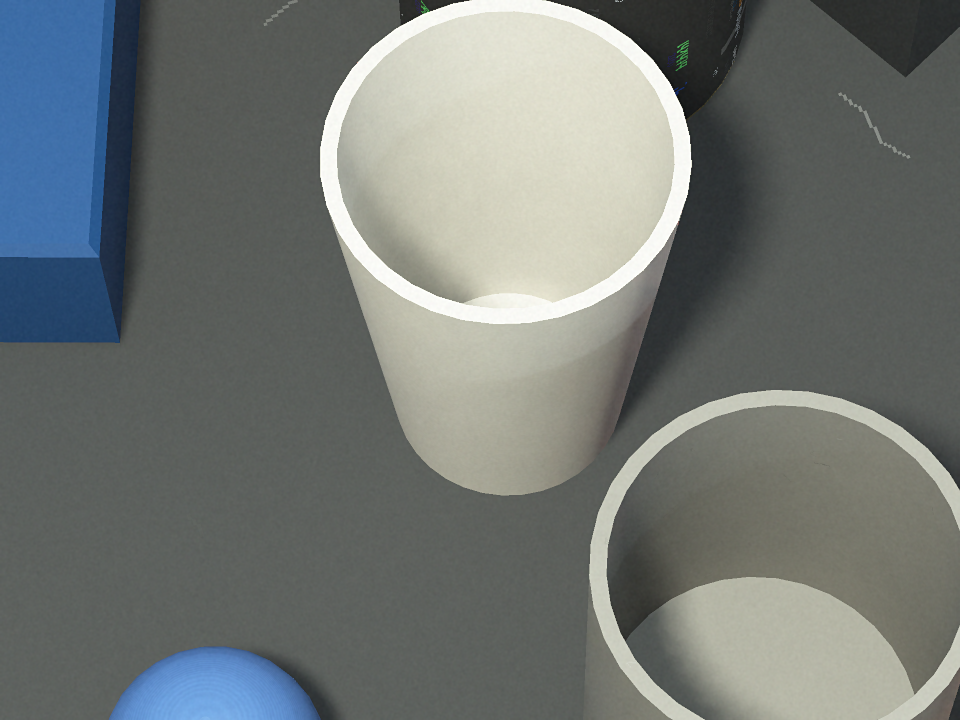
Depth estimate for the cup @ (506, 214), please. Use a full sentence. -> The cup @ (506, 214) sits 704 mm from the camera.
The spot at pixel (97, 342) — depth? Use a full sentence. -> The z-distance from the camera to the spot at pixel (97, 342) is 728 mm.
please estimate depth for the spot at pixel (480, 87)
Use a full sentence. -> Relative to the camera, the spot at pixel (480, 87) sits at a depth of 666 mm.
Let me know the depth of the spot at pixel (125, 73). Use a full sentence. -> The image puts the spot at pixel (125, 73) at a depth of 735 mm.
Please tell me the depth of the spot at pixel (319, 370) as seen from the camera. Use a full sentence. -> The spot at pixel (319, 370) lies at roughly 727 mm from the camera.
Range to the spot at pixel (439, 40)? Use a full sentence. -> Relative to the camera, the spot at pixel (439, 40) sits at a depth of 650 mm.
